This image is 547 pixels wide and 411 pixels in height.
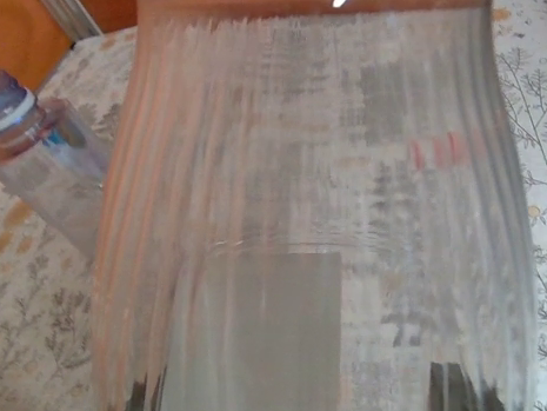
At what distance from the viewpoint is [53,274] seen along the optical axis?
0.417 m

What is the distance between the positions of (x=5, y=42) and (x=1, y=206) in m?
0.306

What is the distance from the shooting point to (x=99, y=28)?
30.80 inches

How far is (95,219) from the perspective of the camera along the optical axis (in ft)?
0.919

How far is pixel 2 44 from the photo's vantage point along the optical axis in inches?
27.31

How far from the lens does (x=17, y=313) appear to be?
403 millimetres

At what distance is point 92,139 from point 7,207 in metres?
0.314

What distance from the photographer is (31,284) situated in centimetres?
42.0

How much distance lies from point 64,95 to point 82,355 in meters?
0.423

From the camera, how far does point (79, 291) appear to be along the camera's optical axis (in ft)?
1.284

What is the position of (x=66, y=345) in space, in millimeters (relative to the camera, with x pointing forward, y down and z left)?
(358, 108, 160)

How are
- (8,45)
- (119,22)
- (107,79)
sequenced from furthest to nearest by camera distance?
1. (119,22)
2. (8,45)
3. (107,79)

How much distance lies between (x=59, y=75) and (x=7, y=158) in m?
0.515

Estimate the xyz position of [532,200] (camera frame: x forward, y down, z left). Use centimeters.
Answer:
(28.9, -0.3, -16.9)

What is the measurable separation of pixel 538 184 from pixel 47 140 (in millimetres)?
297

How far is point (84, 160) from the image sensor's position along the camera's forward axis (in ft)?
0.853

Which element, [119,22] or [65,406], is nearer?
[65,406]

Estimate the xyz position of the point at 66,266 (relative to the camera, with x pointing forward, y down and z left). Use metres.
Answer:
(0.418, 0.055, 0.184)

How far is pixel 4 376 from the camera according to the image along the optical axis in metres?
0.362

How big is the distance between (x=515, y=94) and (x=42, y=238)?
1.454 ft

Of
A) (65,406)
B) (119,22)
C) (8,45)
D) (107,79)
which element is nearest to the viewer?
(65,406)
